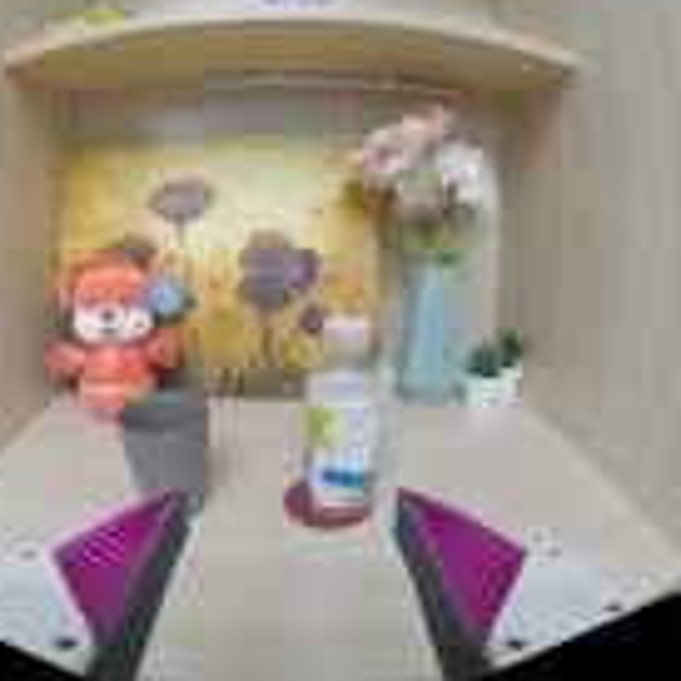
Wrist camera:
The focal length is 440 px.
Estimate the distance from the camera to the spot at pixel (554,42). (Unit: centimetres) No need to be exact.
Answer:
Close to 45 cm.
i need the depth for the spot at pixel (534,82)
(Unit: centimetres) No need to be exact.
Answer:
Roughly 52 cm from the viewpoint.
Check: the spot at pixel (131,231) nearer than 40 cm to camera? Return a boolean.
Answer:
False
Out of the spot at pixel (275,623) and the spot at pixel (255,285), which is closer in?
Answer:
The spot at pixel (275,623) sits closer.
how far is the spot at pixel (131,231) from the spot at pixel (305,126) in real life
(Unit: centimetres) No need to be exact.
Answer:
approx 32 cm
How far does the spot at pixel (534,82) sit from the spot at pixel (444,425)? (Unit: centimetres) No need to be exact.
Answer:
Around 52 cm, point to point.
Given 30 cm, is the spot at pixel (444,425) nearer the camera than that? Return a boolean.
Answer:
False
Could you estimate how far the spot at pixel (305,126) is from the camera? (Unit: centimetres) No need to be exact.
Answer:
Close to 64 cm.
